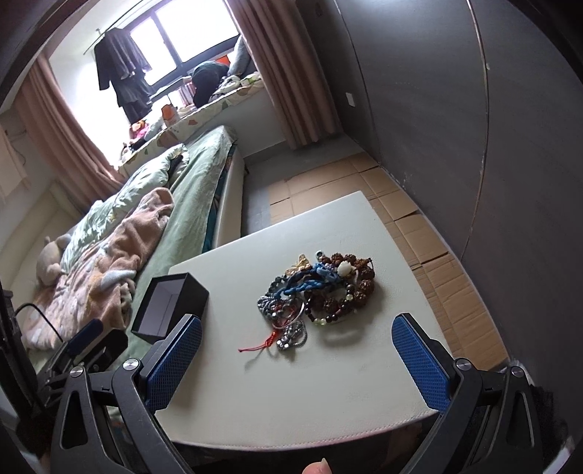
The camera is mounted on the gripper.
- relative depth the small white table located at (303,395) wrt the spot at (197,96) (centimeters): -133.7
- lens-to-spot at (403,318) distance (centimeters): 9.2
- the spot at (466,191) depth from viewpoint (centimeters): 50.1
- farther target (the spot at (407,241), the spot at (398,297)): spot at (407,241)
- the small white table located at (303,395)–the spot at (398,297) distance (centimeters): 15.6
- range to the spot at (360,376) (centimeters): 19.6
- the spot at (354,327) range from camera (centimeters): 23.8
